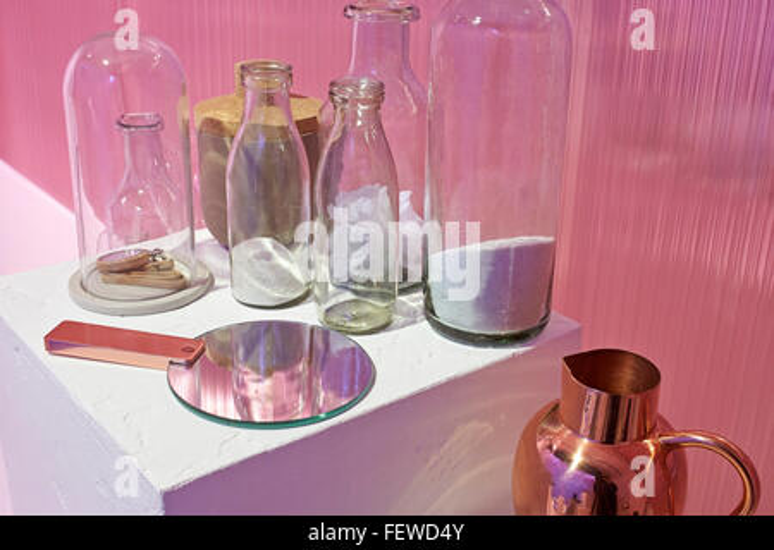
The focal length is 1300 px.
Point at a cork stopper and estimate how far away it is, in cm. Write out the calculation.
Position in the image: (234, 109)
Edge pixels: (195, 110), (319, 110)
Apparent span = 319 - 195 = 124 px
Real span ≈ 9.7 cm
Distance = focal length × real span / apparent span = 1300 × 9.7 / 124 = 101.7 cm
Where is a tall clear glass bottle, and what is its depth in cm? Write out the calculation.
Position in the image: (356, 213)
Edge pixels: (355, 332), (356, 78)
Apparent span = √((356 - 355)² + (332 - 78)²) = 254 px
Real span ≈ 18.8 cm
Distance = focal length × real span / apparent span = 1300 × 18.8 / 254 = 96.2 cm
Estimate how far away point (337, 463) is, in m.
0.871
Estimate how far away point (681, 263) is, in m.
0.999
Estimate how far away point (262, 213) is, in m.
0.976
